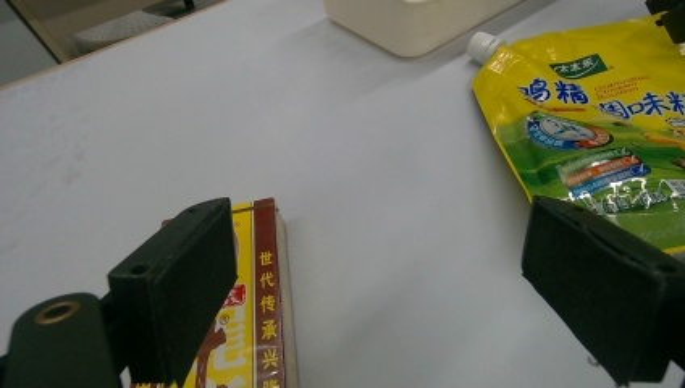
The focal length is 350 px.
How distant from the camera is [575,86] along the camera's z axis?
0.23m

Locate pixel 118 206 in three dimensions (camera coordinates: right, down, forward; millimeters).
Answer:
(-142, 7, 221)

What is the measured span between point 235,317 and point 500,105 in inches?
7.56

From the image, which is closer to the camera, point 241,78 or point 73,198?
point 73,198

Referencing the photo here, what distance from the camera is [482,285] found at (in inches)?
6.40

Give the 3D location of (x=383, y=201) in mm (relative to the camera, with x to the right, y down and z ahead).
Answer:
(23, 4, 200)

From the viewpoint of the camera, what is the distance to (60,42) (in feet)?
3.62

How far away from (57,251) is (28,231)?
3.2 cm

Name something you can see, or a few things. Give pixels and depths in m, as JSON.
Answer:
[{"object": "pouch", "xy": [588, 138], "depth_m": 0.178}, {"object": "red-and-yellow box", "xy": [254, 322], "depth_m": 0.140}]

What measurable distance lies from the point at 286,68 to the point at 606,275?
280mm

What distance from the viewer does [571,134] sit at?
0.593 ft

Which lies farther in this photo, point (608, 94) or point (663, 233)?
point (608, 94)

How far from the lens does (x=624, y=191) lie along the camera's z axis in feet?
0.50

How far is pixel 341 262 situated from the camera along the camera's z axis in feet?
0.58

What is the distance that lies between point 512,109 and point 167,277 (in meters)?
0.21

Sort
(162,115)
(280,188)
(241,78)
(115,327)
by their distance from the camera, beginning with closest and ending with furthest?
(115,327) → (280,188) → (162,115) → (241,78)

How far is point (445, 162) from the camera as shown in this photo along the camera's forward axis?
212mm

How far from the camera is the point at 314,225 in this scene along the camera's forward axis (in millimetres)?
194
